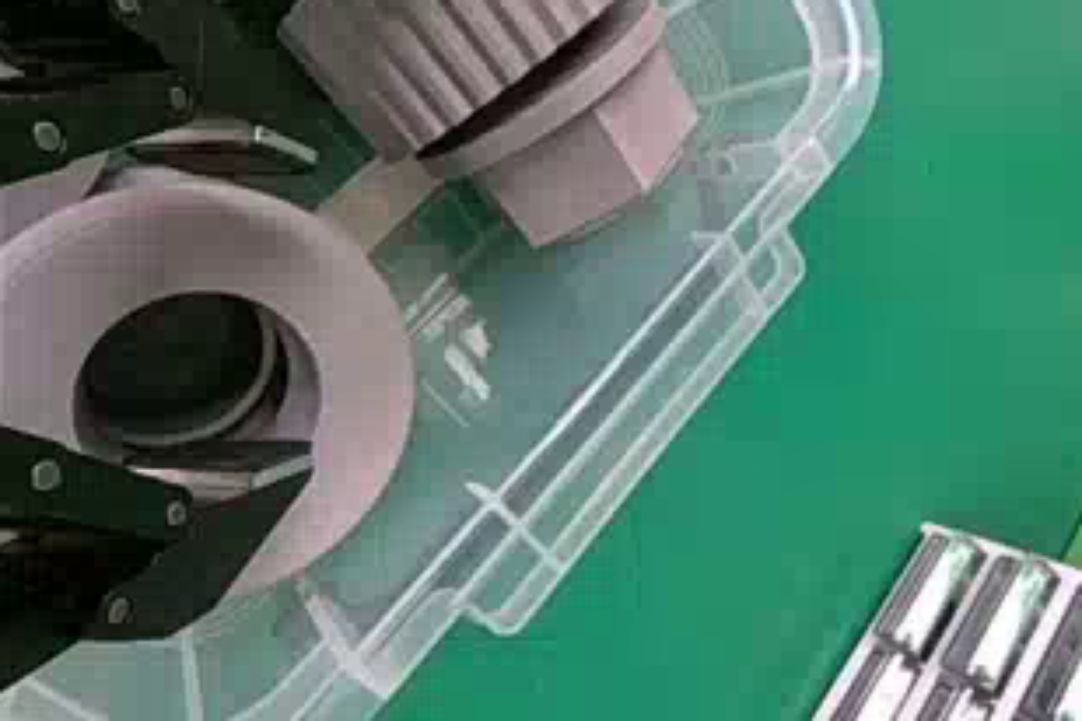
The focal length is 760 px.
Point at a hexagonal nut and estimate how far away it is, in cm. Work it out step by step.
Location: (604, 162)
Opposite edges: (513, 218), (688, 95)
Span in the image = sqrt((688 - 513)^2 + (218 - 95)^2) = 214 px
True span ≈ 7.3 cm
Depth = focal length * true span / span in the image = 760 * 7.3 / 214 = 25.9 cm
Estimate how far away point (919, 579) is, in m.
0.43
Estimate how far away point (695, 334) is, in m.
0.20
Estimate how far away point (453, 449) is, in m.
0.20
